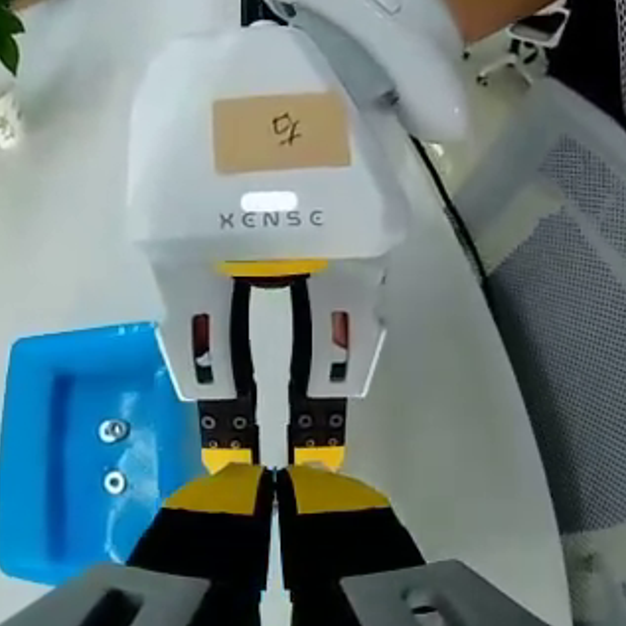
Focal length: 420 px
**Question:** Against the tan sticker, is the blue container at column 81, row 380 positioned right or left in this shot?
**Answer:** Left.

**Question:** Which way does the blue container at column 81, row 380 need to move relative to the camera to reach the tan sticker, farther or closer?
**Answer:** Closer.

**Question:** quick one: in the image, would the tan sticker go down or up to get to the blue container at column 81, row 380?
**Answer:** Down.

